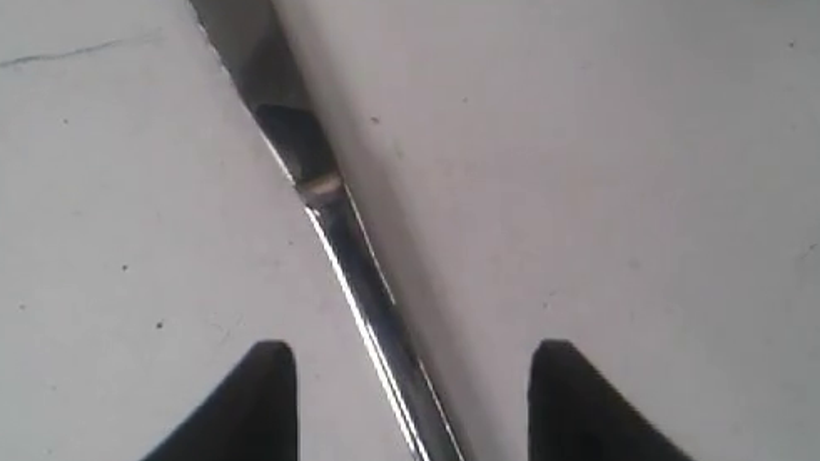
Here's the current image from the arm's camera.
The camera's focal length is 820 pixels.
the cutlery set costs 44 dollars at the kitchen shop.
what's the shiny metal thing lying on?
a pale, speckled surface

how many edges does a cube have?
a cube has 12 edges.

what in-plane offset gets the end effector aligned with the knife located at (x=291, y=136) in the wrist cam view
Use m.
left 0.026 m; up 0.018 m

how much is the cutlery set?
the cutlery set costs 44 dollars.

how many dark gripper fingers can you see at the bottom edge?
there are two dark gripper fingers.

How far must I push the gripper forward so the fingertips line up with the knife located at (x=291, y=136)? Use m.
0.071 m

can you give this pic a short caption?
a metal knife between gripper fingers

